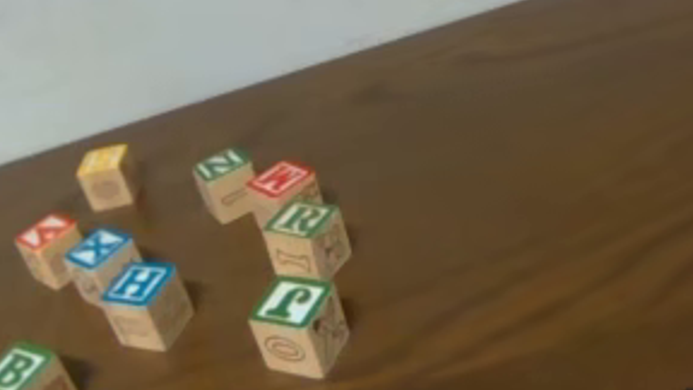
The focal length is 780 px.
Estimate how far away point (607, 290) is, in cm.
32.9
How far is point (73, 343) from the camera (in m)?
0.408
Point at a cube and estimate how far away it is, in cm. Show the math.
Pixel: (297, 318)
Edge pixels: (299, 278), (299, 374)
Span in pixels = 374 - 278 = 96 px
Physical span ≈ 4.1 cm
Depth = focal length · physical span / span in pixels = 780 · 4.1 / 96 = 33.3 cm
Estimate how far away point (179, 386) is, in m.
0.357
